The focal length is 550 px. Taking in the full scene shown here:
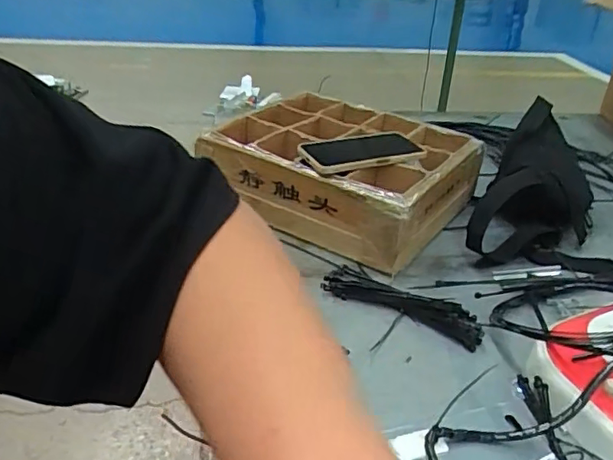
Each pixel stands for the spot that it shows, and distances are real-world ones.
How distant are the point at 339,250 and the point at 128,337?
1.571 feet

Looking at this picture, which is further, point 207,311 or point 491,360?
point 491,360

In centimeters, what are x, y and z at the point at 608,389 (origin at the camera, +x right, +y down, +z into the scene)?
(27.2, 14.4, 48.3)

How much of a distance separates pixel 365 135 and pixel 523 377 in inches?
16.88

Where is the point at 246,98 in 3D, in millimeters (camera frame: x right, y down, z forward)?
(-308, -685, 2897)

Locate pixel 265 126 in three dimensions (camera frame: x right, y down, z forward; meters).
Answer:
(-0.059, -0.152, 0.820)

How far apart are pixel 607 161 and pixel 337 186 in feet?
2.220

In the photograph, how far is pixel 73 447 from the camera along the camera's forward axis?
114.4 cm

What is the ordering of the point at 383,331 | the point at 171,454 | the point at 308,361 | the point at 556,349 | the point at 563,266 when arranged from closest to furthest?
the point at 308,361 < the point at 556,349 < the point at 383,331 < the point at 563,266 < the point at 171,454

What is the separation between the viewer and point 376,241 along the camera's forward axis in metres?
0.683

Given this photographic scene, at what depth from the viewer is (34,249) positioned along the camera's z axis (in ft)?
0.721

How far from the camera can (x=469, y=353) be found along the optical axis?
57.0 centimetres

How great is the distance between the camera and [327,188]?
693mm

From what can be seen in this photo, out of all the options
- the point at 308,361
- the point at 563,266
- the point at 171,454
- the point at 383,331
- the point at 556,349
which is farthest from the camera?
the point at 171,454

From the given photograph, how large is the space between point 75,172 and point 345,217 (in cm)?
49.9

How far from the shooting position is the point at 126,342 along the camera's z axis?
256mm

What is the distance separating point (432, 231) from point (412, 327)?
19.4cm

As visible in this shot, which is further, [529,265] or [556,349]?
[529,265]

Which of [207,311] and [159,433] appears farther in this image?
[159,433]

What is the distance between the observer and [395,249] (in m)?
0.638

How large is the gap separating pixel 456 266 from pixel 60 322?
0.562 m

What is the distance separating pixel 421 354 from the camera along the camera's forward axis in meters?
0.573

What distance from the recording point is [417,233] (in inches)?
27.90
